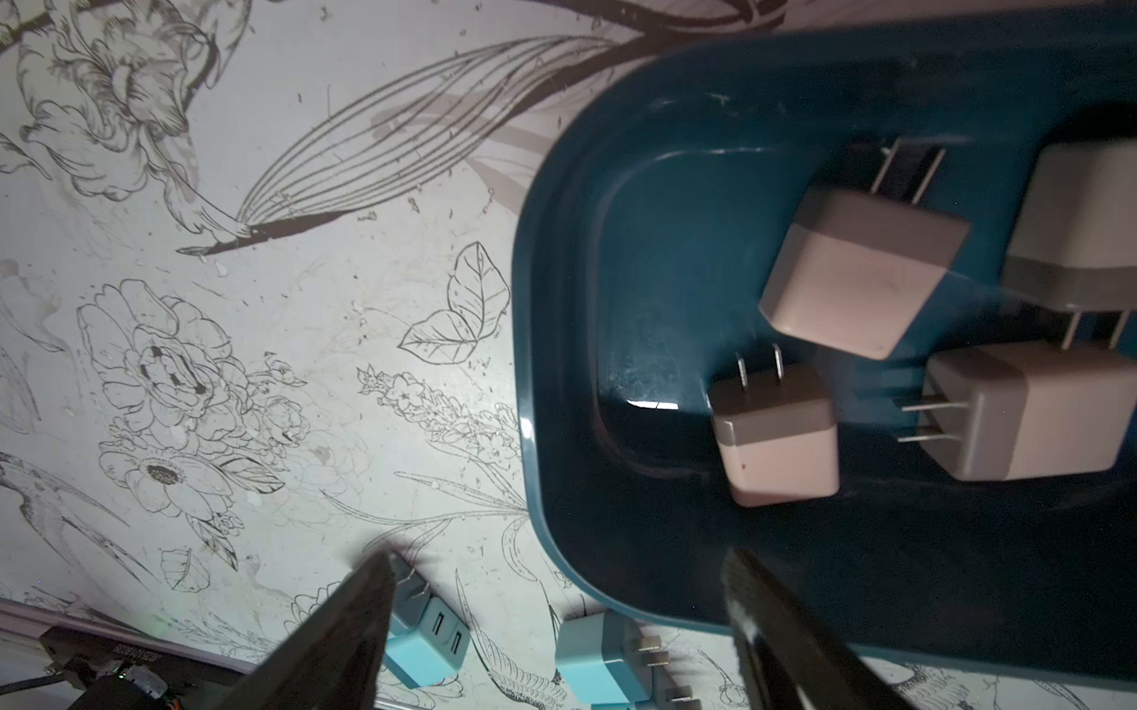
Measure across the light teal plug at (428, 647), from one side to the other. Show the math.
Real size ≈ 4.0 cm
Opposite edges: (411, 629), (454, 674)
Size in the image = √((454 − 411)² + (674 − 629)²) = 62 px
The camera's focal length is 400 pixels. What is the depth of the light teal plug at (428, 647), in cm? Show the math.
Distance from the camera = focal length × real size ÷ size in the image = 400 × 4.0 ÷ 62 = 25.8 cm
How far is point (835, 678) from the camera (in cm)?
6.0
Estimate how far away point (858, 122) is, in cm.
13.3
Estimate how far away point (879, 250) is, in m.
0.123
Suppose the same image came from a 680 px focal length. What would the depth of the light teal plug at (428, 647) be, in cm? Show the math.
Distance from the camera = focal length × real size ÷ size in the image = 680 × 4.0 ÷ 62 = 43.9 cm
